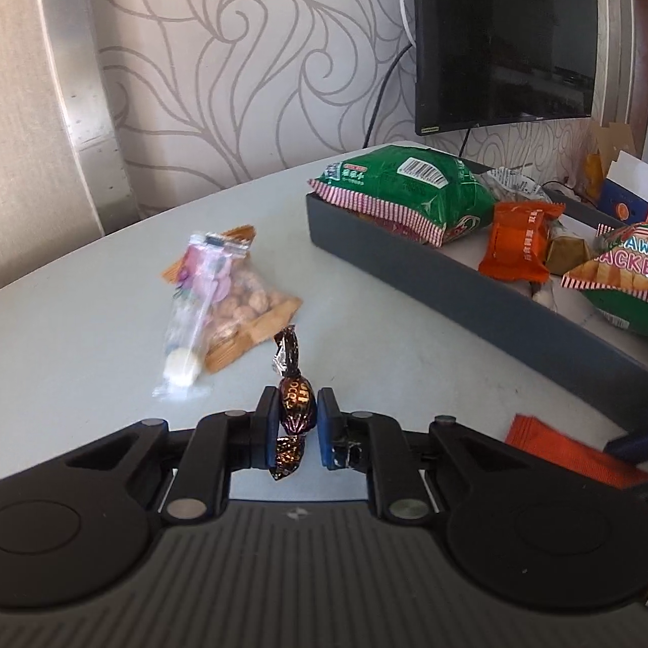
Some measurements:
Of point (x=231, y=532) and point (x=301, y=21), point (x=231, y=532) is lower.
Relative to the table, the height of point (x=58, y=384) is 0.0 cm.
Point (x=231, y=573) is 10.1 cm above the table.
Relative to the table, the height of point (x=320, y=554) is 9.8 cm.
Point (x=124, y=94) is 13.3 cm above the table.
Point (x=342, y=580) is 10.0 cm above the table.
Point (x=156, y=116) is 9.0 cm above the table.
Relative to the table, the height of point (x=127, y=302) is 0.0 cm.
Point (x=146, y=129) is 7.7 cm above the table.
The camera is 15.7 cm above the table.
